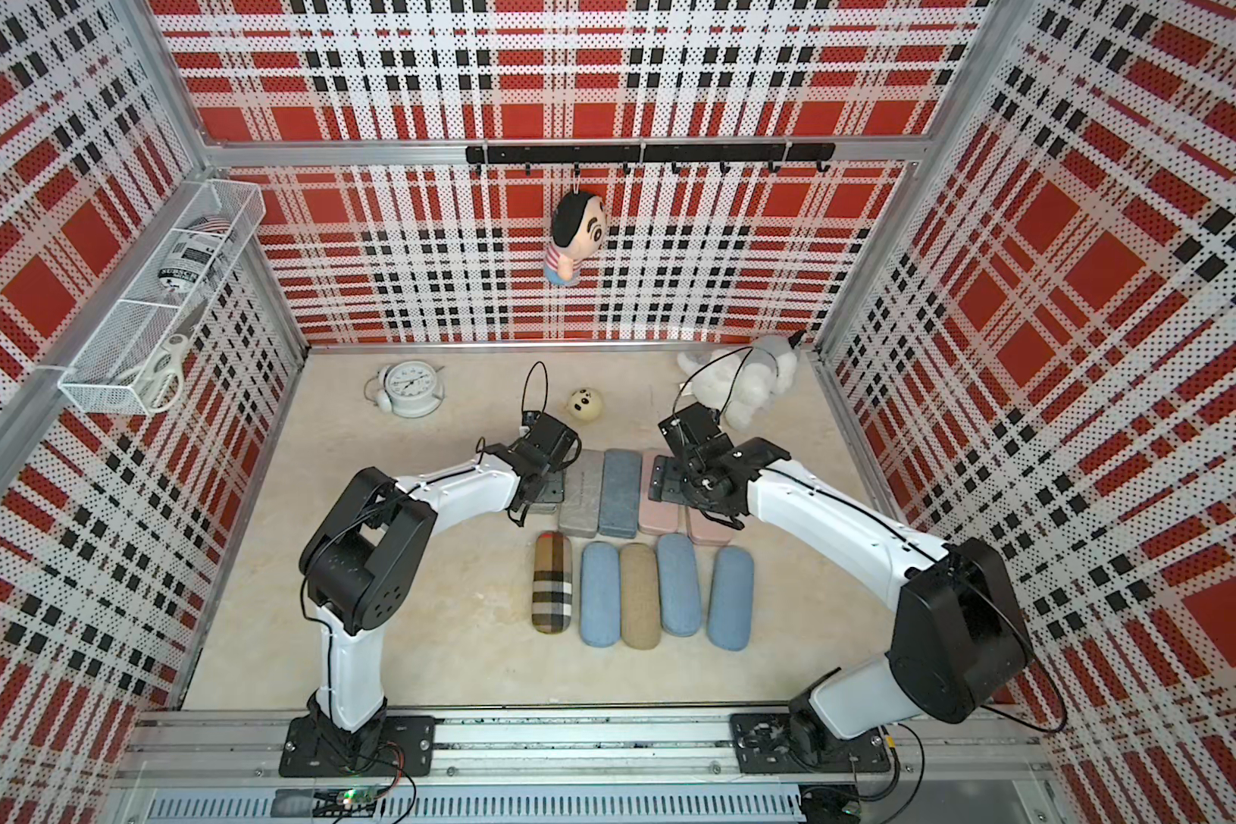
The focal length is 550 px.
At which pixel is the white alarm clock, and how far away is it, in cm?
(408, 389), 110.9 cm
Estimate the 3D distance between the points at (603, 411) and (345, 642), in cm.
69.6
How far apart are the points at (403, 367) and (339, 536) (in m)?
0.65
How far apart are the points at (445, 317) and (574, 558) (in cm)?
61.6
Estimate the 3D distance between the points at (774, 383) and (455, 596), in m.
0.72
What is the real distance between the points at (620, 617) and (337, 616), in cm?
44.7
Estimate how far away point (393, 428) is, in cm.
110.8
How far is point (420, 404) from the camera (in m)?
1.09
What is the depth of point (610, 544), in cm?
93.0
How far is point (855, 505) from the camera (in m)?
0.53
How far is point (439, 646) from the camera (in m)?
0.85
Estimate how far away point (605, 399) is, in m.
1.15
